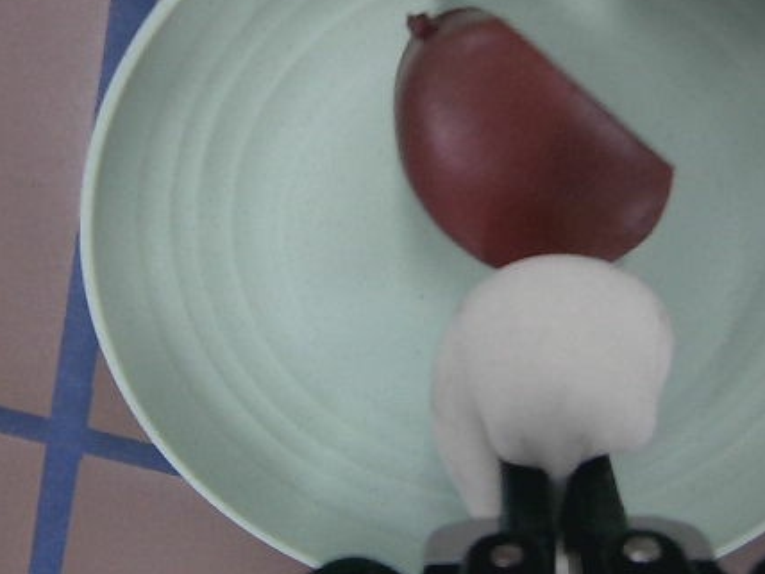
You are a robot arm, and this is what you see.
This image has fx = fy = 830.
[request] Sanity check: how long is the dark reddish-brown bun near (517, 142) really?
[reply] 6.2 centimetres.
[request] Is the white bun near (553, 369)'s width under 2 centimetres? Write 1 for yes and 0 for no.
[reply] 0
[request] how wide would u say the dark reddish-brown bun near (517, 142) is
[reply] 4.1 centimetres.
